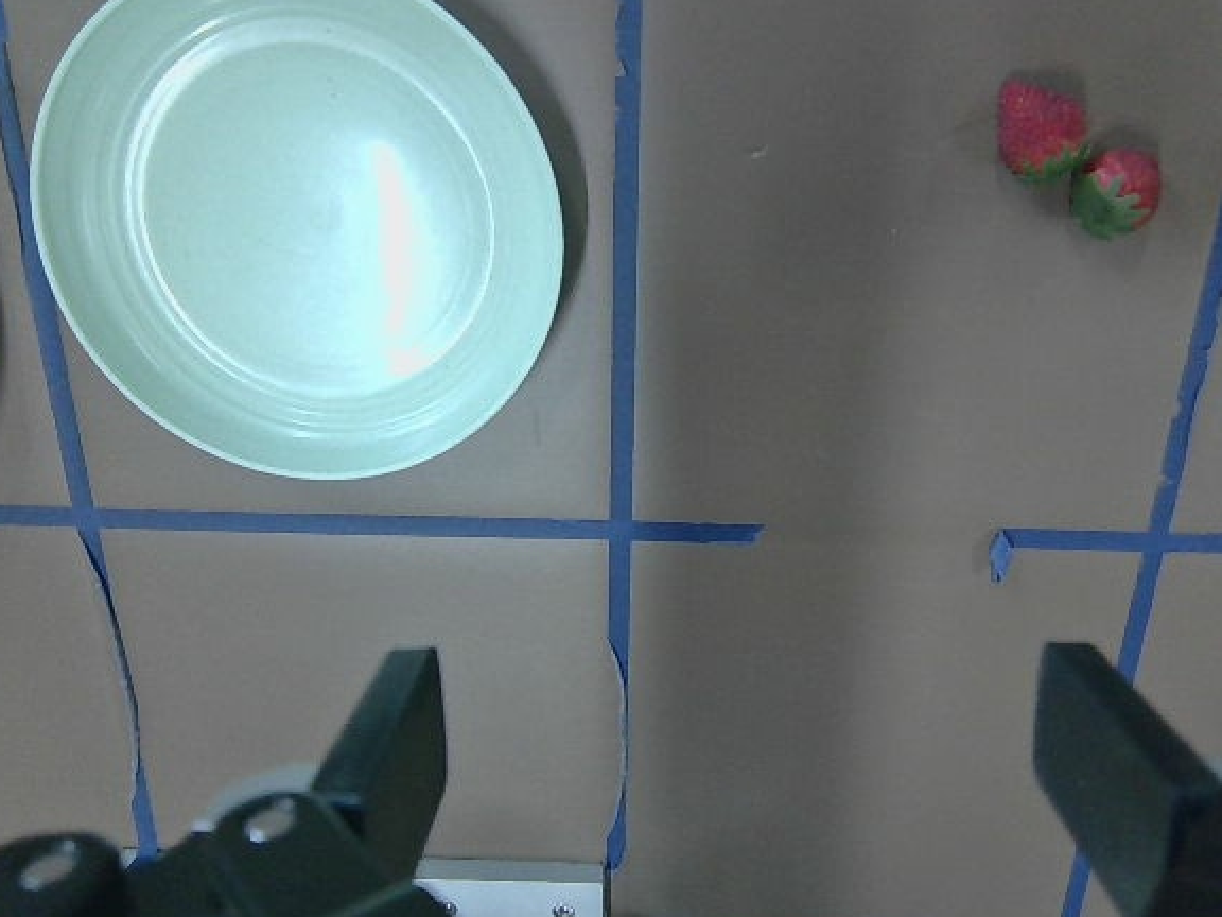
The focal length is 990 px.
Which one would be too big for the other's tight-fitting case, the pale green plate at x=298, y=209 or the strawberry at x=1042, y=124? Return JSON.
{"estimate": "the pale green plate"}
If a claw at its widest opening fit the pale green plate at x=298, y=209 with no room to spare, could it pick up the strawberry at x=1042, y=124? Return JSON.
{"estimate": "yes"}
